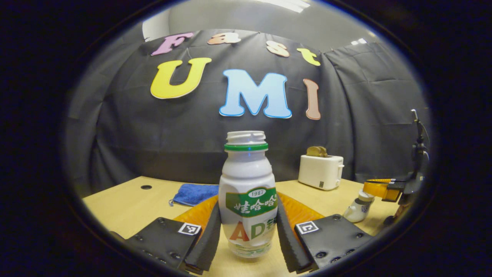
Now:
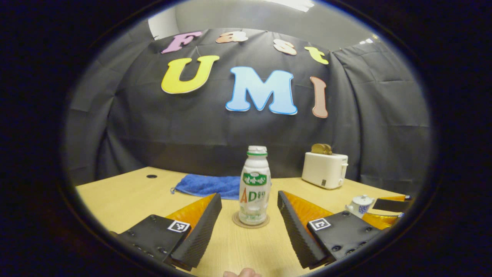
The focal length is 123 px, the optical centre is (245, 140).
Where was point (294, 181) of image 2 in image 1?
[291, 184]
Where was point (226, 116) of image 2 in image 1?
[220, 122]
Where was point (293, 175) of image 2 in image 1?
[289, 178]
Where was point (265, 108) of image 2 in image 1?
[260, 112]
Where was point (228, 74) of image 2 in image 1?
[221, 77]
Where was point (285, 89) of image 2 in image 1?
[279, 92]
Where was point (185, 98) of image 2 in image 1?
[176, 103]
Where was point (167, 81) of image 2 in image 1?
[156, 85]
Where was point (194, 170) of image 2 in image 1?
[190, 179]
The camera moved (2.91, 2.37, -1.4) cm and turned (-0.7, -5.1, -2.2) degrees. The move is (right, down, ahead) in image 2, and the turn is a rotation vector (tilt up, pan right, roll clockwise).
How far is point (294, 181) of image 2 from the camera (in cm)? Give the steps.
Same point in image 1: (291, 184)
Lens distortion: too large to triangulate
Depth: about 57.2 cm
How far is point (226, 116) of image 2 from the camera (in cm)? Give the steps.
Same point in image 1: (220, 122)
Lens distortion: small
Without the rotation = (220, 122) rotated by (0.7, 5.1, 2.2) degrees = (232, 120)
Parallax in x = 232 - 226 = 6 px, too small to triangulate
Depth: about 57.7 cm
